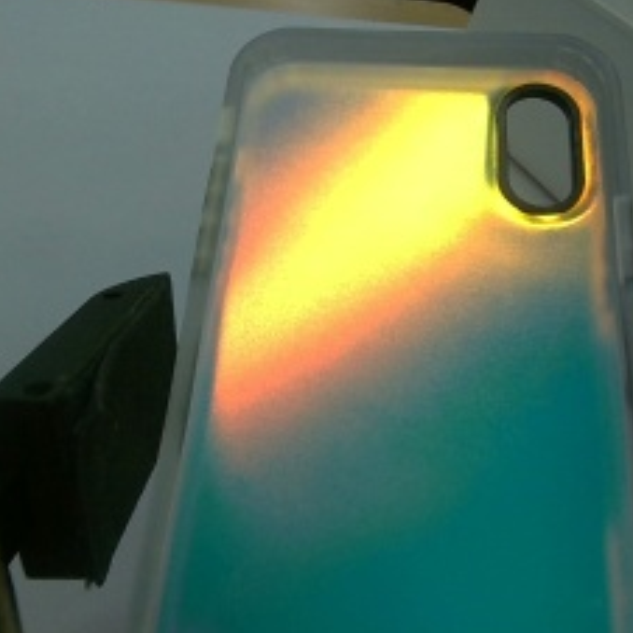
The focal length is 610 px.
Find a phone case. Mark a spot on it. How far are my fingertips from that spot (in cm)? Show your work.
Where the fingertips would meet: pixel (398, 313), depth ~ 11.2 cm
Phone case: pixel (407, 488), depth ~ 7.9 cm
Ahead = object depth - fingertip depth = 7.9 - 11.2 = -3.3 cm
Right of the fingertips ~ -0.2 cm
Down from the fingertips ~ 2.2 cm
Straight-line distance = sqrt(ahead**2 + right**2 + down**2) = sqrt((-3.3)**2 + (-0.2)**2 + 2.2**2) = 4.0 cm
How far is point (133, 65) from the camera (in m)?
0.295
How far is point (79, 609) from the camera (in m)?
0.132
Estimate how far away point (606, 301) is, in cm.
8.4
